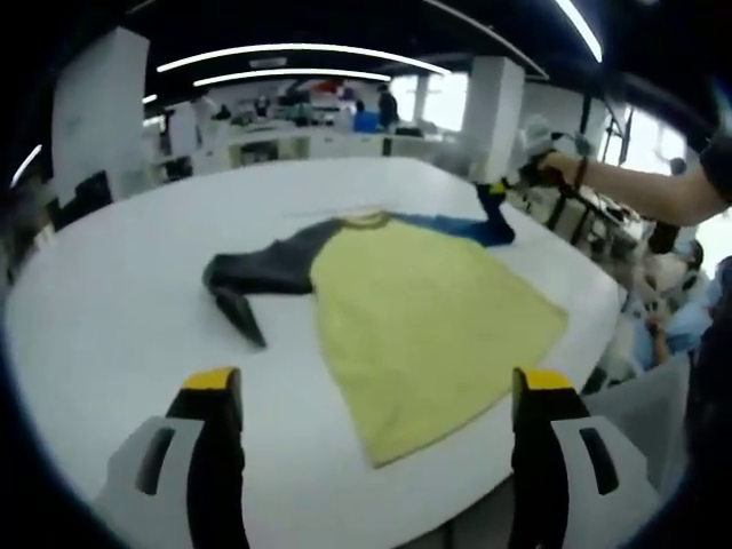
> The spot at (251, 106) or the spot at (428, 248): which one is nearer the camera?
the spot at (428, 248)
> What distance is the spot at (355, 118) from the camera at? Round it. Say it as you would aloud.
ninety-one inches
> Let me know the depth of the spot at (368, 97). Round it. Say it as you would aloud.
one hundred eighty-four inches
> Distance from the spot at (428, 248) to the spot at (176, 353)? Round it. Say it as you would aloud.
seventeen inches
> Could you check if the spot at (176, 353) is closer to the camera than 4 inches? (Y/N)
N
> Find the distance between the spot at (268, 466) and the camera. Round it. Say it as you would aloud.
six inches
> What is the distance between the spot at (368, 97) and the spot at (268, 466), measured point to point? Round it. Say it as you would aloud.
two hundred forty-five inches
